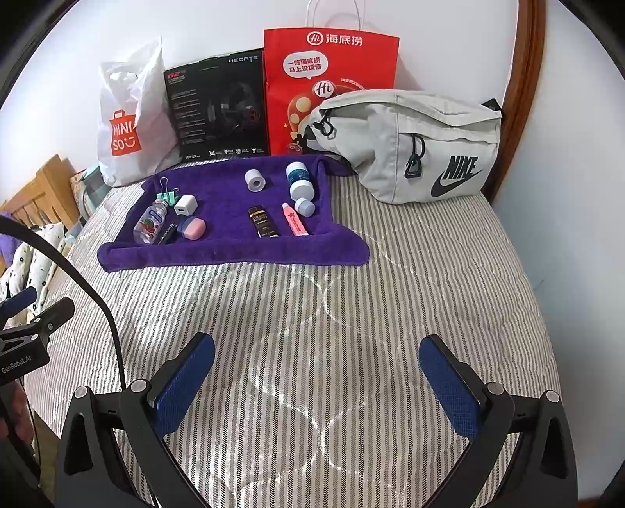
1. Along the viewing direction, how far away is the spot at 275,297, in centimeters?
approx. 26.9 cm
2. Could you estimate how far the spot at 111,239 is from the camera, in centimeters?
approx. 32.8 cm
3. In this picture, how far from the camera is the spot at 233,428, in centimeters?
approx. 17.9 cm
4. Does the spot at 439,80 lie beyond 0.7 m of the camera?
no
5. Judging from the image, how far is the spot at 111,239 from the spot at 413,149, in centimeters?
approx. 54.0 cm
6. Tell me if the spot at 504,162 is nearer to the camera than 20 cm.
no
